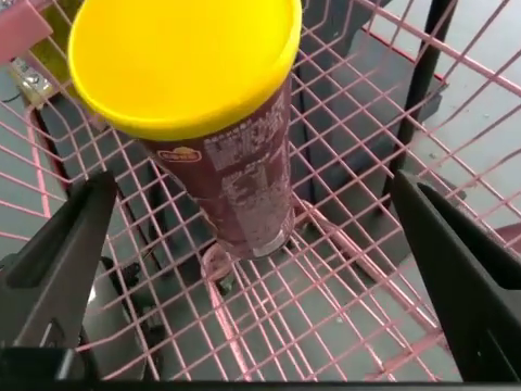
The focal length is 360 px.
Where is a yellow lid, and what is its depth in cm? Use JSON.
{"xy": [180, 63], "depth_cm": 11.0}
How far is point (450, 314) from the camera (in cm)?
9.2
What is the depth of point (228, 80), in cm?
10.6
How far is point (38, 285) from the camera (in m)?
0.081
